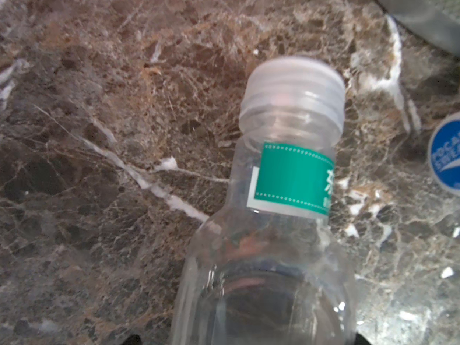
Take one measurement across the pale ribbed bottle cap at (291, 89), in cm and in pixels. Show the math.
Real size ≈ 3.7 cm
Endpoints: (247, 83), (344, 98)
Size in pixels = √((344 - 247)² + (98 - 83)²) = 98 px
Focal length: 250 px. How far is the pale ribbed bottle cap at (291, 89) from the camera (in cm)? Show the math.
Depth = focal length · real size / size in pixels = 250 · 3.7 / 98 = 9.4 cm
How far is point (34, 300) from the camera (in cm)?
12.8
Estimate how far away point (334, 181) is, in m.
0.129
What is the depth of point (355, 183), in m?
0.129
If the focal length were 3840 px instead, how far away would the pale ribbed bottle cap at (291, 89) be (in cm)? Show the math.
Depth = focal length · real size / size in pixels = 3840 · 3.7 / 98 = 145.0 cm
